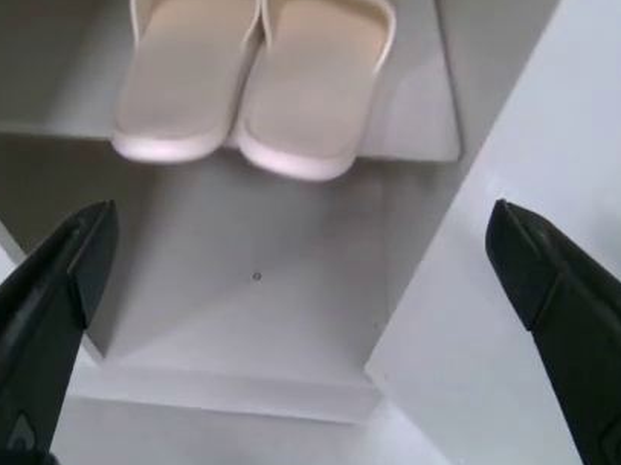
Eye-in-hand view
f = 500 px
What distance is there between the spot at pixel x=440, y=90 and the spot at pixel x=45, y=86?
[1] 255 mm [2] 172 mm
1
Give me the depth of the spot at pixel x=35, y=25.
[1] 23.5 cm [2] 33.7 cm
2
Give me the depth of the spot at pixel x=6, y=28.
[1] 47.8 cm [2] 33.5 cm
2
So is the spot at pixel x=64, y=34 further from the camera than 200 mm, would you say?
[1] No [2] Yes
2
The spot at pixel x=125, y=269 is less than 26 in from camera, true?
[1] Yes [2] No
1
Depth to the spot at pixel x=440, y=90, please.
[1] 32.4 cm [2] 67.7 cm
1
